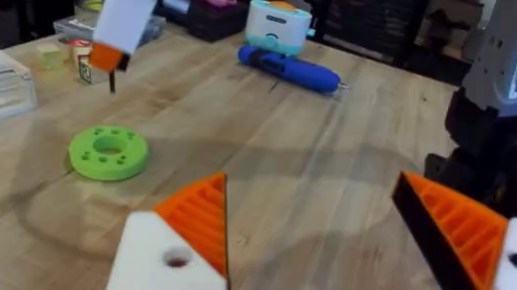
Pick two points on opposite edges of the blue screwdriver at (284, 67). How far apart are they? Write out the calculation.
True span ≈ 20.4 cm
Endpoints: (239, 52), (339, 85)
Span in the image = √((339 − 239)² + (85 − 52)²) = 105 px
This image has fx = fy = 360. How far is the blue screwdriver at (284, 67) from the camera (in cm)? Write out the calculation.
Depth = focal length × true span ÷ span in the image = 360 × 20.4 ÷ 105 = 69.9 cm
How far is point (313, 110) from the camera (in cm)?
62.8
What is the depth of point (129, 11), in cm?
26.2
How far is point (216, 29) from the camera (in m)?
0.787
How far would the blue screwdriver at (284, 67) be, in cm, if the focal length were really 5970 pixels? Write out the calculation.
Depth = focal length × true span ÷ span in the image = 5970 × 20.4 ÷ 105 = 1159.9 cm
